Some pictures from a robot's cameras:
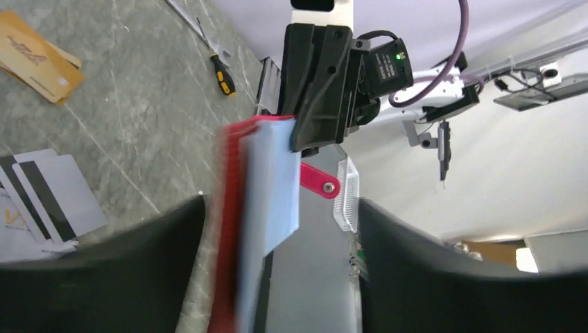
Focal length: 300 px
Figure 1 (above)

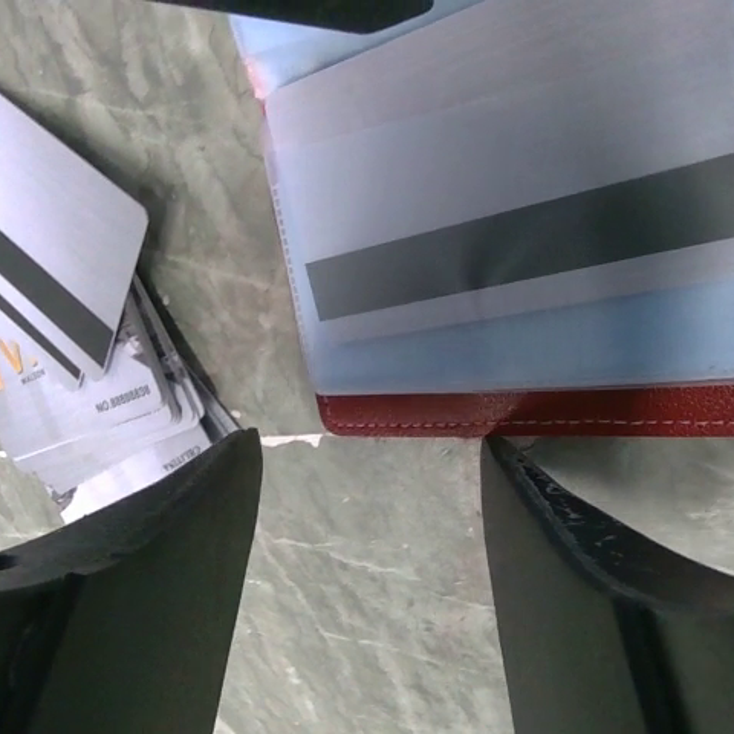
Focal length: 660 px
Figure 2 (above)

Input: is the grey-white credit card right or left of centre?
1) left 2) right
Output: 1
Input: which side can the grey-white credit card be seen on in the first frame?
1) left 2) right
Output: 1
